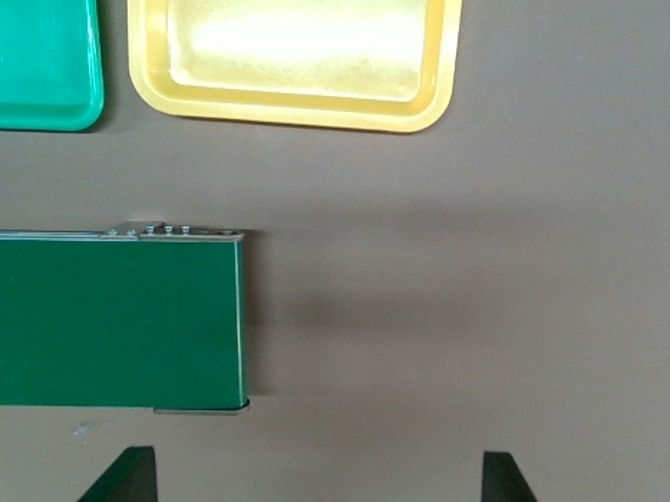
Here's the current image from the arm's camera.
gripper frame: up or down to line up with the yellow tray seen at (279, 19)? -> up
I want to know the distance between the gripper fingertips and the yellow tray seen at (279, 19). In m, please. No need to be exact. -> 0.40 m
